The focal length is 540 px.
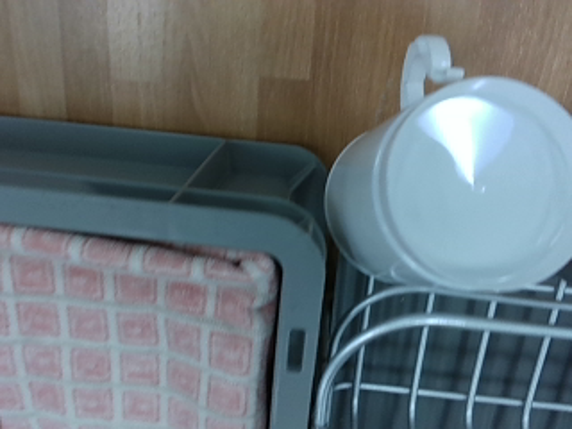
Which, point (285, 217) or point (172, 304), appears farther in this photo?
point (172, 304)

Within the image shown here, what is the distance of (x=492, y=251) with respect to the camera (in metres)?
0.17

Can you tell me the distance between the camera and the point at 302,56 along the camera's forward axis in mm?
287

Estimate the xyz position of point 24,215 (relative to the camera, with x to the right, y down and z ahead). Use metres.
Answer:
(-0.099, 0.001, 0.201)

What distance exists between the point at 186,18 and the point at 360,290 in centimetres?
17.0

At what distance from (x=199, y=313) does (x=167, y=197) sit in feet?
0.17

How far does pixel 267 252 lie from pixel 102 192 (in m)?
0.07

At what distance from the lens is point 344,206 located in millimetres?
209

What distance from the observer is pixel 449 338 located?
311 millimetres

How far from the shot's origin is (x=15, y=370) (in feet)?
0.83

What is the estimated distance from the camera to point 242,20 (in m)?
0.28

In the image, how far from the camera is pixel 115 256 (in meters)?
0.20

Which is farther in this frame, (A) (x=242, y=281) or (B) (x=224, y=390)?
(B) (x=224, y=390)

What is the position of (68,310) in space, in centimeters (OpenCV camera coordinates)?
(-9.9, 4.2, 23.9)

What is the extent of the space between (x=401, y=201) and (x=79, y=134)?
206mm

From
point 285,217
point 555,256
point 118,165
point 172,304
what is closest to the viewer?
point 555,256

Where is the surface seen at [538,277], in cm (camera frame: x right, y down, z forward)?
(7.2, 1.9, 16.3)

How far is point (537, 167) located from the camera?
0.17 meters

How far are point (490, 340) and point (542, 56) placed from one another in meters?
0.15

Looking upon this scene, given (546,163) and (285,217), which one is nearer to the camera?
(546,163)

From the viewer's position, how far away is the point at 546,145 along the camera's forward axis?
6.68 inches

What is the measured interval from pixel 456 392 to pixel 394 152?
20.9 cm

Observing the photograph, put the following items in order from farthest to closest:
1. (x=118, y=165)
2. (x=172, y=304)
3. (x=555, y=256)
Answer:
(x=118, y=165) → (x=172, y=304) → (x=555, y=256)
